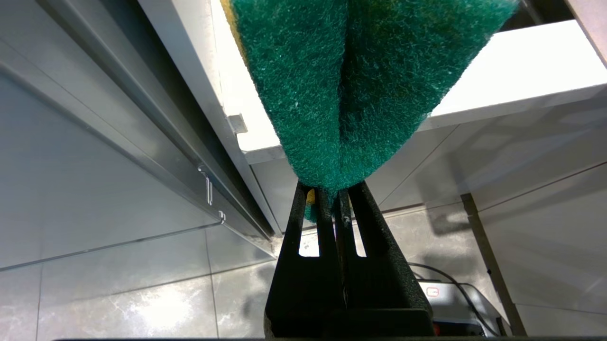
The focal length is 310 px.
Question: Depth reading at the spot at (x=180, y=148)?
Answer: 30.0 cm, roughly.

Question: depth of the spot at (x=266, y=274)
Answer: About 110.0 cm from the camera.

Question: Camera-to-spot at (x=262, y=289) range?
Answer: It's roughly 108.0 cm from the lens.

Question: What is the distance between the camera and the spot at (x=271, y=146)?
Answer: Estimated at 37.6 cm.

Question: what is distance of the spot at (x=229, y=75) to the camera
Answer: It's about 38.6 cm away.

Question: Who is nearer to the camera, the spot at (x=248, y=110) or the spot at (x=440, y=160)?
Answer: the spot at (x=248, y=110)

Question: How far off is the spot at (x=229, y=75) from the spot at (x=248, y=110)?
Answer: Looks like 5.3 cm.

